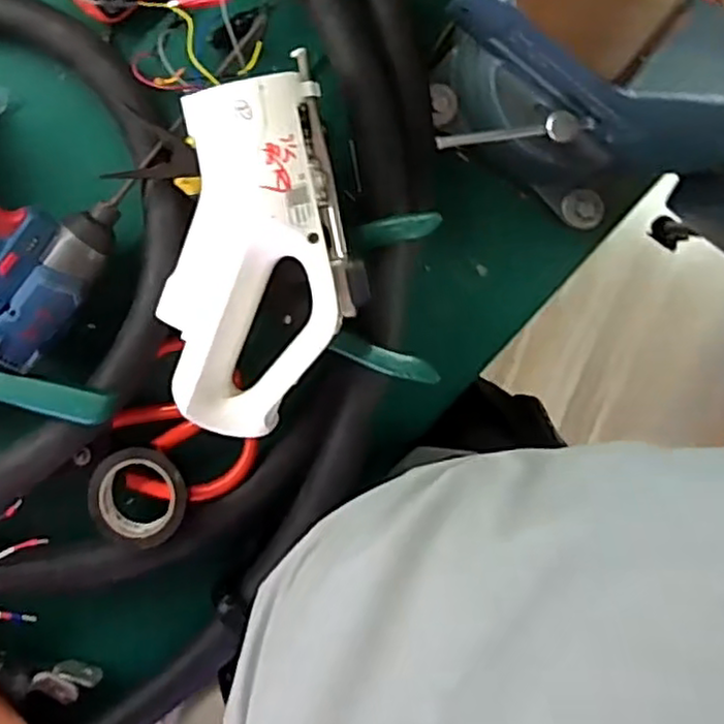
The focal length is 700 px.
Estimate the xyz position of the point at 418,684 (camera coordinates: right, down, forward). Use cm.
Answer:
(1.9, 11.8, 29.5)

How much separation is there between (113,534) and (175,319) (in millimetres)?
165

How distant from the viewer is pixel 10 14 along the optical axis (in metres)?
0.399

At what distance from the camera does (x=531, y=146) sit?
477 mm

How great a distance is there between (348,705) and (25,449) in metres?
0.275

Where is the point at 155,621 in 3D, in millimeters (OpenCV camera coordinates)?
(-160, 192, 556)

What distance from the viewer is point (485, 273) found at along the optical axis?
1.794 ft

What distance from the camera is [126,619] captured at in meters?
0.549

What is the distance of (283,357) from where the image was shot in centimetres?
45.6

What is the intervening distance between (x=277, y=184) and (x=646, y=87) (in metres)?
0.213

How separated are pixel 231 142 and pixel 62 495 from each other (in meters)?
0.292

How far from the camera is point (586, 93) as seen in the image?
0.433m

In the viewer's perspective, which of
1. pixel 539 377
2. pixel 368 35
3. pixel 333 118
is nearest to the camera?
pixel 368 35

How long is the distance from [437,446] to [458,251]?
0.153 m

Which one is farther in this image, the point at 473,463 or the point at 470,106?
the point at 470,106

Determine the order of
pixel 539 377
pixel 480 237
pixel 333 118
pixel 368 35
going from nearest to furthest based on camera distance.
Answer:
pixel 368 35 < pixel 333 118 < pixel 480 237 < pixel 539 377

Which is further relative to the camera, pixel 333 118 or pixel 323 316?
pixel 333 118

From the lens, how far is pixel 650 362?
1.540 meters

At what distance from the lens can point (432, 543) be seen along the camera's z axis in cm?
36.9

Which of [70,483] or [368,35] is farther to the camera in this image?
[70,483]

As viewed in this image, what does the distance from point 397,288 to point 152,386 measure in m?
0.184

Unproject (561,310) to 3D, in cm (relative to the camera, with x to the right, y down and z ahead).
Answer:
(37.9, -11.3, 143.5)

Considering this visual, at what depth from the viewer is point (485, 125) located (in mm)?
483
